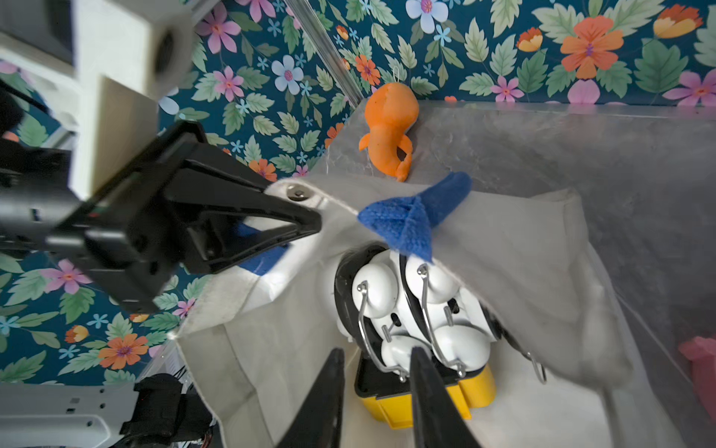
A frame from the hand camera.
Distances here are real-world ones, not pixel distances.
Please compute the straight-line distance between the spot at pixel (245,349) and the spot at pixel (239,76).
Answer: 630 millimeters
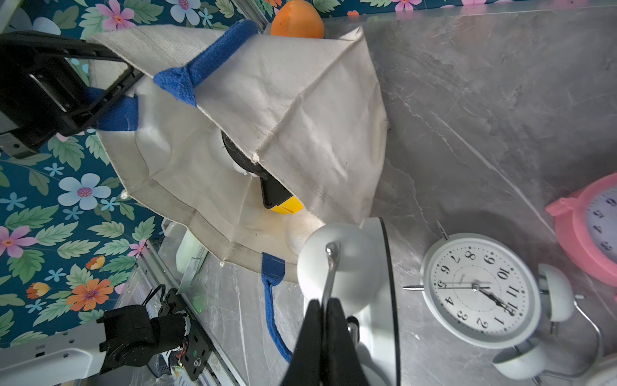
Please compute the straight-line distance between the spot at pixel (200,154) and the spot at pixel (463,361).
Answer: 417 millimeters
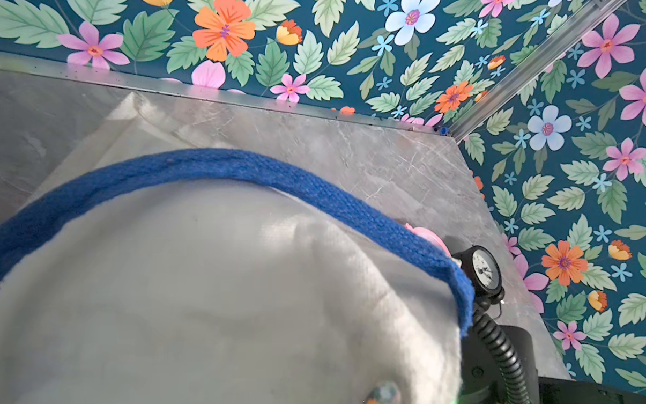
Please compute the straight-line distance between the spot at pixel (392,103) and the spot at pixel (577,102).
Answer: 378 millimeters
